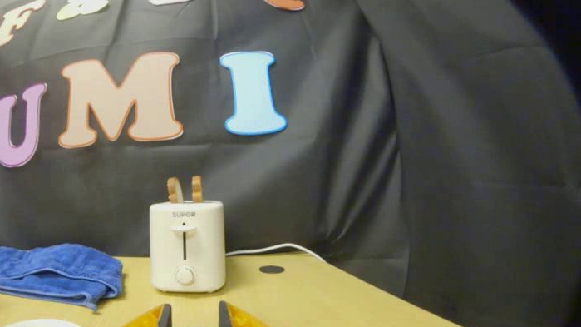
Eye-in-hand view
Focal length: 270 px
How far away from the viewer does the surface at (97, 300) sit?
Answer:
Estimated at 29.2 cm.
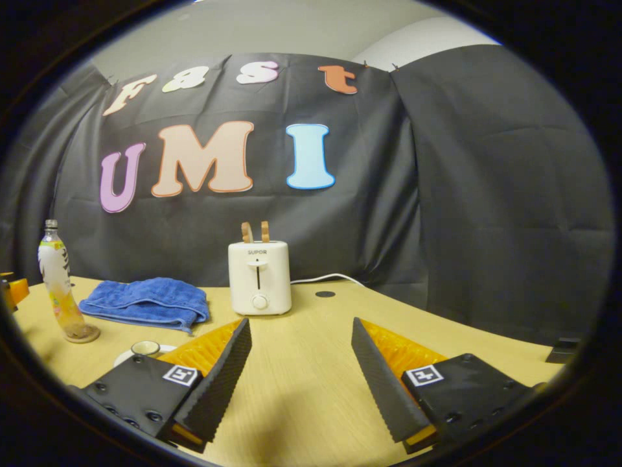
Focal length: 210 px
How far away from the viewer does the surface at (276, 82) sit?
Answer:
Estimated at 75.0 cm.
